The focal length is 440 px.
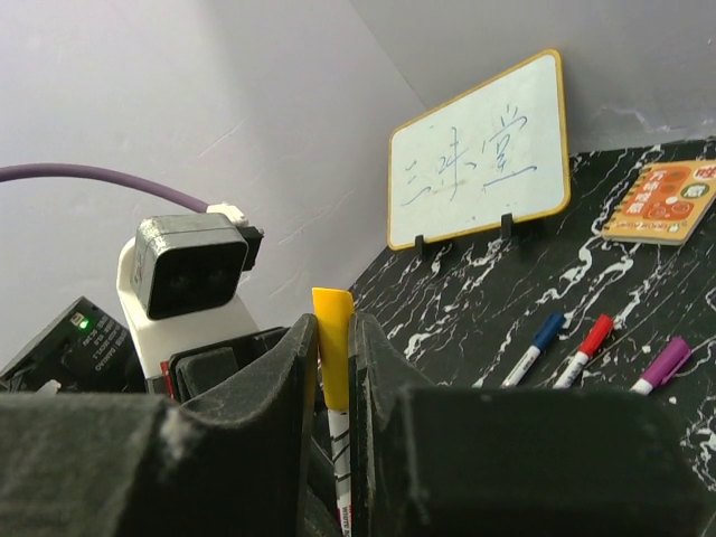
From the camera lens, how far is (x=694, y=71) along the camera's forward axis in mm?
440

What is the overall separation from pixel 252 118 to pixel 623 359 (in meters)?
0.610

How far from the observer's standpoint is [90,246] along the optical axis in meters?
0.643

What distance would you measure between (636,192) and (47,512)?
53.4 cm

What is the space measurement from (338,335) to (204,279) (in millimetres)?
84

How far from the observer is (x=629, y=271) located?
1.334 feet

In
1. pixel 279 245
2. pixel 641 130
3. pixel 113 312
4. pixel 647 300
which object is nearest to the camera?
pixel 647 300

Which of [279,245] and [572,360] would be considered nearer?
[572,360]

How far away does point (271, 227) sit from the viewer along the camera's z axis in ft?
2.439

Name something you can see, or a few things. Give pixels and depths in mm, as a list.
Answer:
- red-capped pen [584, 350]: 369 mm
- whiteboard [480, 151]: 596 mm
- orange card [660, 201]: 424 mm
- table [492, 291]: 517 mm
- purple-capped pen [660, 365]: 317 mm
- blue-capped pen [536, 348]: 405 mm

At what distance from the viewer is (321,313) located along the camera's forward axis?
0.143 meters

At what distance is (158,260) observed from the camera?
171mm

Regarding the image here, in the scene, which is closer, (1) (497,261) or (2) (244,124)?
(1) (497,261)

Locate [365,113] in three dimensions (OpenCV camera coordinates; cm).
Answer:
(1.1, -28.0, 77.5)

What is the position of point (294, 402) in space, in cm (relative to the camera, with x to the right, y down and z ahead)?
(-1.2, 2.3, 7.9)

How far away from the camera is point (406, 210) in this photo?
693 mm

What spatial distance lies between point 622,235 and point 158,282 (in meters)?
0.425

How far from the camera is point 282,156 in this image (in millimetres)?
731
